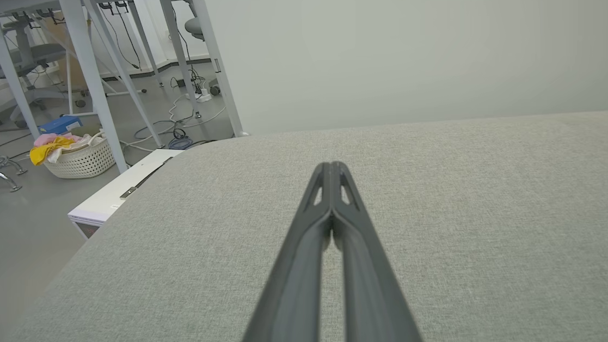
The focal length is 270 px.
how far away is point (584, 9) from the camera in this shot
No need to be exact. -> 47 cm, roughly.
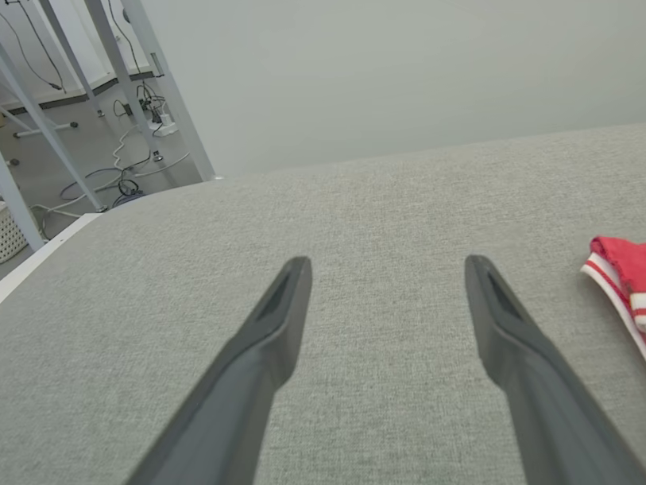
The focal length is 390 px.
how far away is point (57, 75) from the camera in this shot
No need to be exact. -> 233 cm, roughly.
